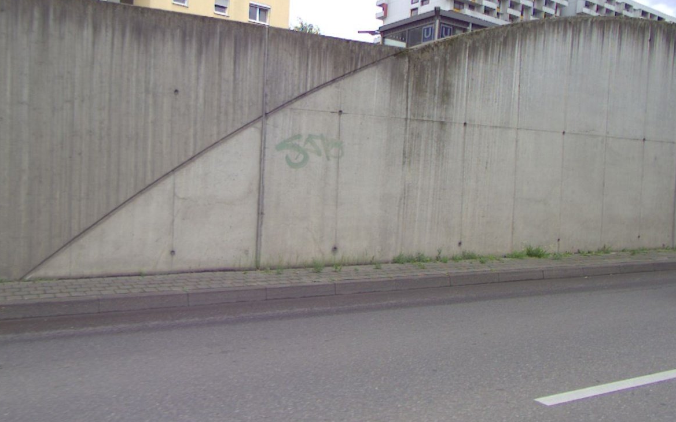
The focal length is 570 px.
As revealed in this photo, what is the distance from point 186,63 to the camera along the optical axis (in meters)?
7.10

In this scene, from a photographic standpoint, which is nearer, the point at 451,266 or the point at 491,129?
the point at 451,266

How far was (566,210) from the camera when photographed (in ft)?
38.5

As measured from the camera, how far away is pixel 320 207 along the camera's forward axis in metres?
8.46

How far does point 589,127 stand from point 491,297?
580cm

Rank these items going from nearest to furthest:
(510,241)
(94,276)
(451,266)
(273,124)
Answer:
(94,276) → (273,124) → (451,266) → (510,241)

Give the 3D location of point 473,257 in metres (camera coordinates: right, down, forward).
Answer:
(2.16, 0.72, 9.78)

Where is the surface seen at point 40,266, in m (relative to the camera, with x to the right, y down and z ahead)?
(-3.47, 0.63, 6.27)

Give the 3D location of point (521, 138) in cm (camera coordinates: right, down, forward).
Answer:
(329, -128, 1093)

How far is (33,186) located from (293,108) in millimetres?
3587

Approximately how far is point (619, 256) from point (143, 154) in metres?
8.66

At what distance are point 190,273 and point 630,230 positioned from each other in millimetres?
9858

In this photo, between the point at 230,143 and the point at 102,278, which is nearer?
the point at 102,278

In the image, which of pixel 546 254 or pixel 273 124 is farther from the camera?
pixel 546 254

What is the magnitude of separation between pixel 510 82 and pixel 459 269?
147 inches

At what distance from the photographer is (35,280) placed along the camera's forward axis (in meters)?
6.10

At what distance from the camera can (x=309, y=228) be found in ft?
27.5

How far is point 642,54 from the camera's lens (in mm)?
12780

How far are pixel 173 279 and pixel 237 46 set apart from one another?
3070mm

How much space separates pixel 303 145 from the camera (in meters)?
8.20

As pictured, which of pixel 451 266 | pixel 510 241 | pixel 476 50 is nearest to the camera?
pixel 451 266

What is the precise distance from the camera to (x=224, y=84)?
7.39m

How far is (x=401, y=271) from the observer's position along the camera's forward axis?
826 centimetres
